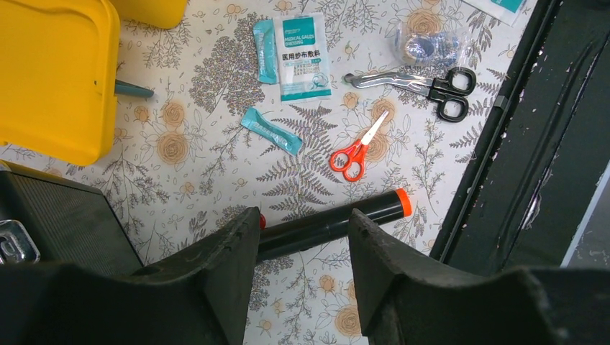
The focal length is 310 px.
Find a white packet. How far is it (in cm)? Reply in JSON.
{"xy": [303, 64], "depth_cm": 35.8}
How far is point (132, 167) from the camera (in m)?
0.378
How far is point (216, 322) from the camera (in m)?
0.080
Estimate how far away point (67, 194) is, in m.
0.241
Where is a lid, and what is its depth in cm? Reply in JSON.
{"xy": [57, 32], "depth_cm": 27.9}
